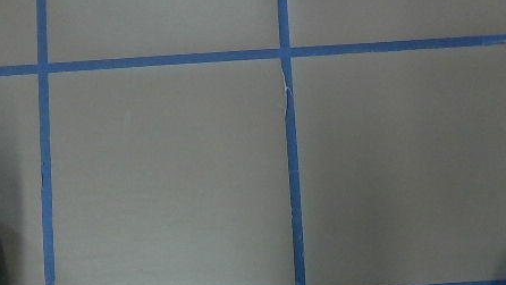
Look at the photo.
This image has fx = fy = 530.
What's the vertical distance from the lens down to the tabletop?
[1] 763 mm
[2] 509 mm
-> 2
